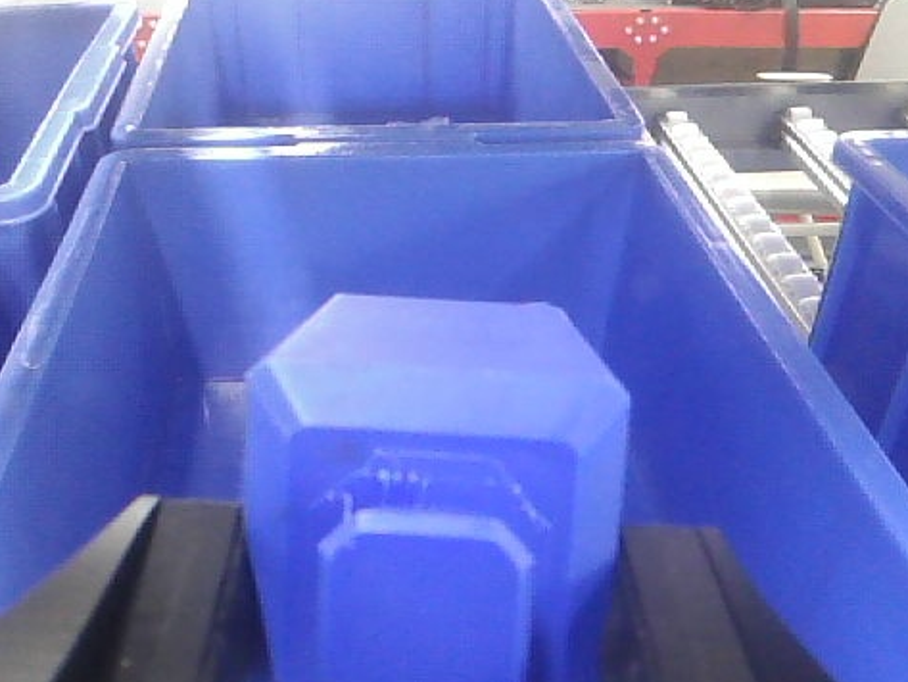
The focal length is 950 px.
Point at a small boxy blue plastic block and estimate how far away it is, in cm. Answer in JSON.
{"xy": [434, 452], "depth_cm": 9.4}
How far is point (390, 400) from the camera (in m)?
0.097
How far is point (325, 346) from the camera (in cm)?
10.8
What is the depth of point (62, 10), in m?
0.758
